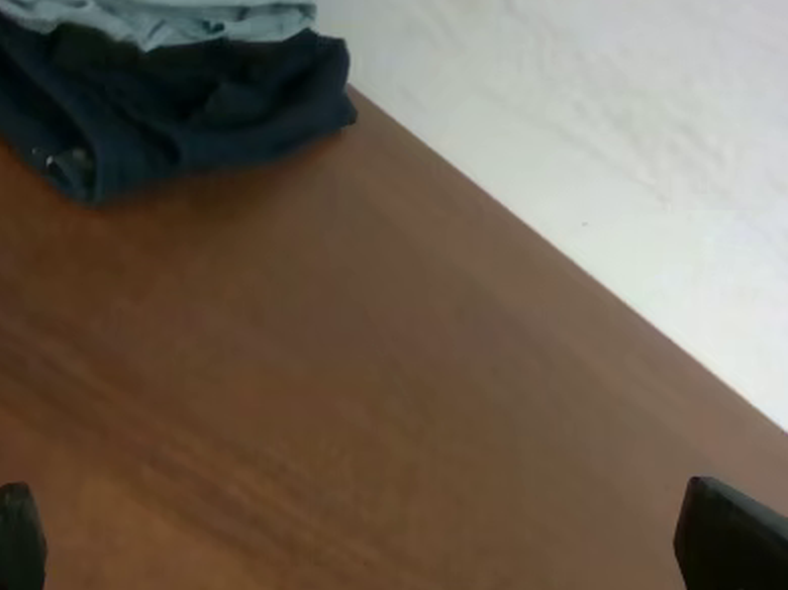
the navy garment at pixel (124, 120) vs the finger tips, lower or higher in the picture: higher
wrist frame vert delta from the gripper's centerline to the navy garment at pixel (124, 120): up by 0.9 centimeters
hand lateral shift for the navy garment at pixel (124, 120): left by 11.0 centimeters
